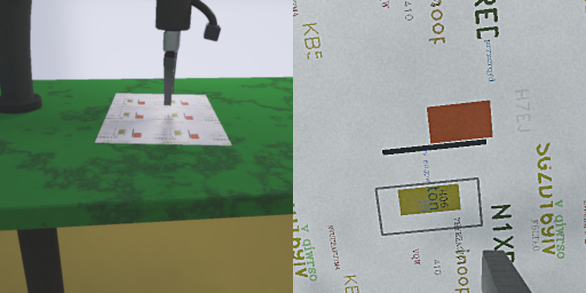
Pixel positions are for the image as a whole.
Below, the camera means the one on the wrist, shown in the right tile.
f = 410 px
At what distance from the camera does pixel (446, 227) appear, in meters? 0.151 meters
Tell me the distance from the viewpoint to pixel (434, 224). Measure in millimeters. 150 millimeters
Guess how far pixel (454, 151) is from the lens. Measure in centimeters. 14.4 centimeters
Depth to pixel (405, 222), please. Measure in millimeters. 150 millimeters
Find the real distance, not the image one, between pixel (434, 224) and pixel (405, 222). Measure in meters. 0.011 meters
